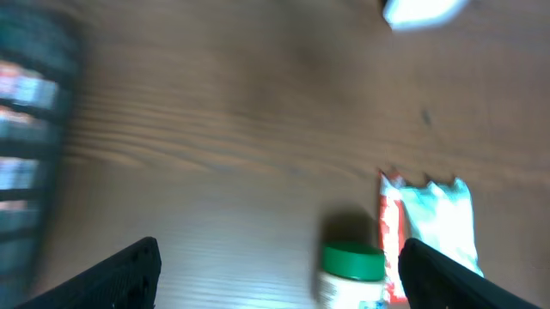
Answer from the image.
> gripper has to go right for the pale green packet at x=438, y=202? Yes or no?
Yes.
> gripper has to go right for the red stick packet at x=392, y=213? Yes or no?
Yes.
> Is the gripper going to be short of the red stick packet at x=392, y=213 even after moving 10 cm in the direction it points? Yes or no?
Yes.
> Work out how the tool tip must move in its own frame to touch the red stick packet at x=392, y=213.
Right by 13.0 cm, down by 12.5 cm and forward by 18.3 cm.
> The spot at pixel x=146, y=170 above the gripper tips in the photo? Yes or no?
Yes.
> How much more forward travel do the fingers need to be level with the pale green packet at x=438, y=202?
~18.0 cm.
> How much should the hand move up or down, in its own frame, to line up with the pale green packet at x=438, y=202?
Down by 10.9 cm.
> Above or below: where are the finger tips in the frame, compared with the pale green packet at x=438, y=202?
Below.
